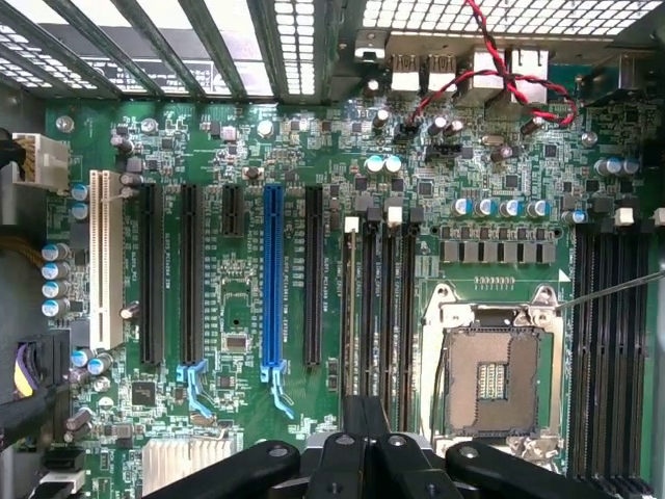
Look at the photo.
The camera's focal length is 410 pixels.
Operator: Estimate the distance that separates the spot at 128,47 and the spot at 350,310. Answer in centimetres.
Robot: 15.1 cm
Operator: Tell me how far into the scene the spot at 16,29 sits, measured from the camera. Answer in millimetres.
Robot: 140 mm
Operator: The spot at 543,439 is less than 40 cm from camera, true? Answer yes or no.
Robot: yes
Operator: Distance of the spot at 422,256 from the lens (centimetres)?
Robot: 21.4 cm
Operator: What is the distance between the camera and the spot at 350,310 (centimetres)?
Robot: 21.0 cm
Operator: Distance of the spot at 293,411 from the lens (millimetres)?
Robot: 214 mm
